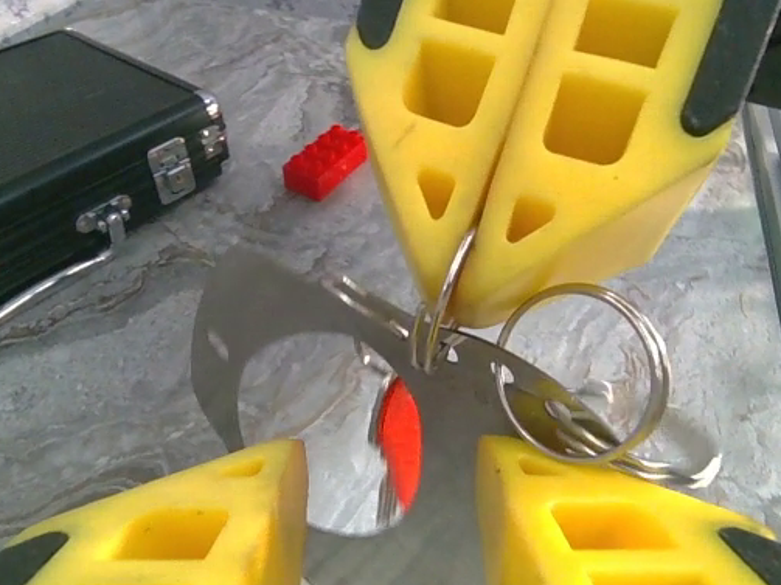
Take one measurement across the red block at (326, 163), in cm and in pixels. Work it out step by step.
Physical size: about 3.6 cm
Edges: (308, 144), (342, 180)
Size in the image = sqrt((342 - 308)^2 + (180 - 144)^2) = 50 px
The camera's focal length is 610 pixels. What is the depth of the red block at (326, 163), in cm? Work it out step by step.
Depth = focal length * physical size / size in the image = 610 * 3.6 / 50 = 43.9 cm
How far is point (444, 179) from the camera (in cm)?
7.9
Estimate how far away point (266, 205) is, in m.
0.425
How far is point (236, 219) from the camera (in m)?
0.413
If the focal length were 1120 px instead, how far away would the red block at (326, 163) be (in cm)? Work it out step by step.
Depth = focal length * physical size / size in the image = 1120 * 3.6 / 50 = 80.6 cm
